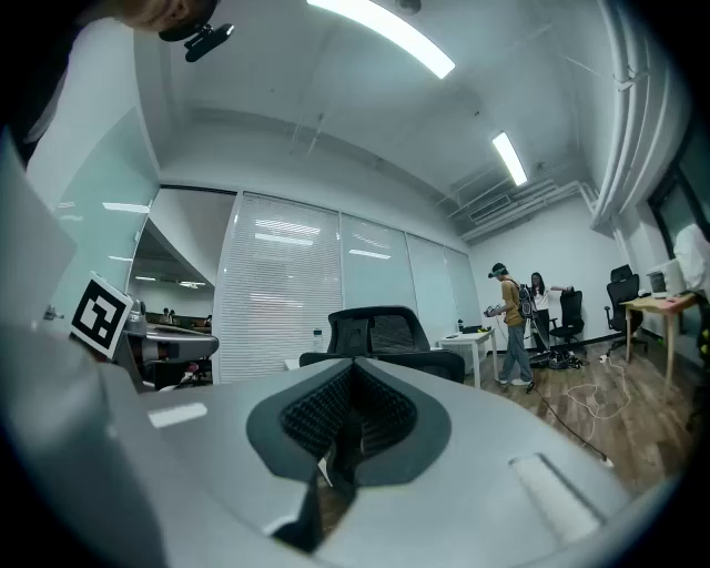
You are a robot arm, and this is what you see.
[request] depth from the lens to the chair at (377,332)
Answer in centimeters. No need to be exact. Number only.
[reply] 48
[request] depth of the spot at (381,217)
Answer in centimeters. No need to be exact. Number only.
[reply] 223
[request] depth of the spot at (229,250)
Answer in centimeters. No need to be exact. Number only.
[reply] 124
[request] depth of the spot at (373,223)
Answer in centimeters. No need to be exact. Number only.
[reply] 214
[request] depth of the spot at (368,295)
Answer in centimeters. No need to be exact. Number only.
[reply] 182
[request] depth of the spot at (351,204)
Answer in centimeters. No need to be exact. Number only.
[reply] 202
